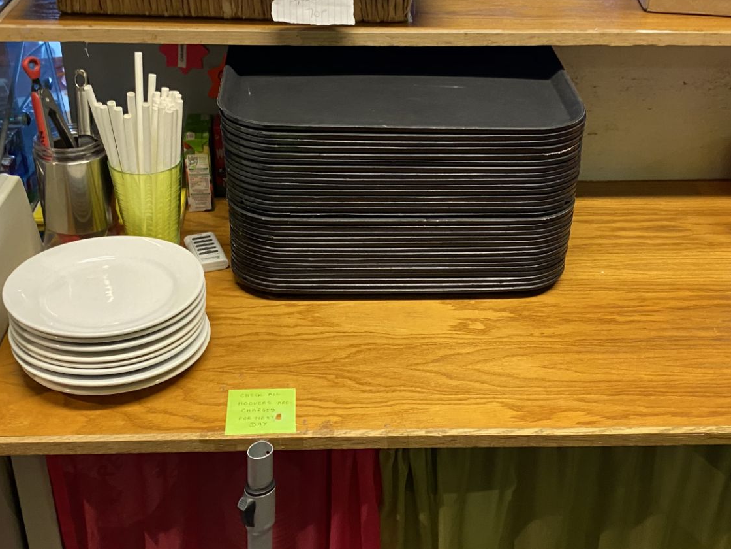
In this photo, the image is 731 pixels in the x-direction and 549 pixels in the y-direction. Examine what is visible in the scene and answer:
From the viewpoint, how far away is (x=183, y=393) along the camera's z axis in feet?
3.55

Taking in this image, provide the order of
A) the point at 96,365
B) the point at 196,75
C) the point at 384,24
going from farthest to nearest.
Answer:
the point at 196,75 > the point at 384,24 > the point at 96,365

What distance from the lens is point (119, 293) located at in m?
1.12

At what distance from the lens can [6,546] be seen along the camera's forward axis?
124cm

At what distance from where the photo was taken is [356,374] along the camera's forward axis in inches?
43.9

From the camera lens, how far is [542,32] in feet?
4.14

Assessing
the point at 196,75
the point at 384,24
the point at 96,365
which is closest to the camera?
the point at 96,365

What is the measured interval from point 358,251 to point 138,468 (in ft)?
1.36

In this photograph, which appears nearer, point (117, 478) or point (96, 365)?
point (96, 365)

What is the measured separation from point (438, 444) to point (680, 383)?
12.5 inches

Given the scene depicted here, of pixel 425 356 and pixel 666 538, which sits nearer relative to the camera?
pixel 425 356

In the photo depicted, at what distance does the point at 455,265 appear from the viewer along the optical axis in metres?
1.24

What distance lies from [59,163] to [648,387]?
2.75 ft

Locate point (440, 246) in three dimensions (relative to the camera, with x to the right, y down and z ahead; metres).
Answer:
(0.10, -0.04, 1.22)

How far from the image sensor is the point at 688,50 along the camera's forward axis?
1.53 metres

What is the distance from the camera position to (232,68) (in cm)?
130

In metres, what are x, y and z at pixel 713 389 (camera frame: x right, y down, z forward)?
(0.42, 0.14, 1.10)

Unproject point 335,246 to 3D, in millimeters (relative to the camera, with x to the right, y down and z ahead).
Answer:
(-39, -38, 1210)

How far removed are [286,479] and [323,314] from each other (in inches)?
9.2

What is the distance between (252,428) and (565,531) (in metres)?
0.58

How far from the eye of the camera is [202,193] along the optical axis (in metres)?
1.47

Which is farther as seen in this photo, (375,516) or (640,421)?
(375,516)

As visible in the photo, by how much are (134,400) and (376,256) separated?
0.36m
